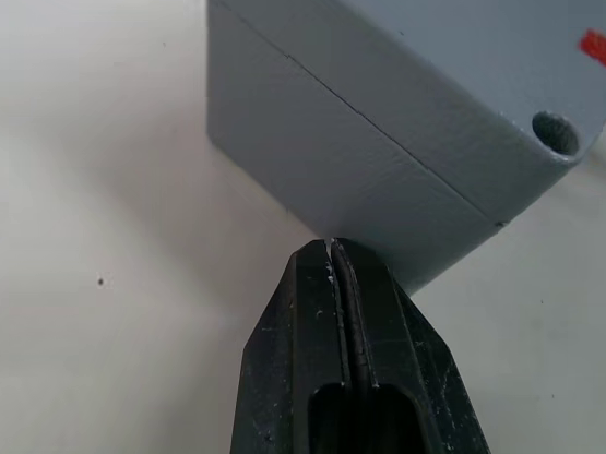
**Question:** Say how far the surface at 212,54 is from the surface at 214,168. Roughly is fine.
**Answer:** Roughly 32 millimeters

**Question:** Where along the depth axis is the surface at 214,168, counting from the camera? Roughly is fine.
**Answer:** Roughly 112 millimeters

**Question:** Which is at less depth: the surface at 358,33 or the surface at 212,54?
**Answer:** The surface at 358,33

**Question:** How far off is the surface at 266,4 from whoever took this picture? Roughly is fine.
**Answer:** Roughly 69 millimeters

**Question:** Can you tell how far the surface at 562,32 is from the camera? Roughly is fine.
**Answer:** Roughly 70 millimeters

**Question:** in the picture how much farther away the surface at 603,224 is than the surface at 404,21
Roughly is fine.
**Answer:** Roughly 75 millimeters

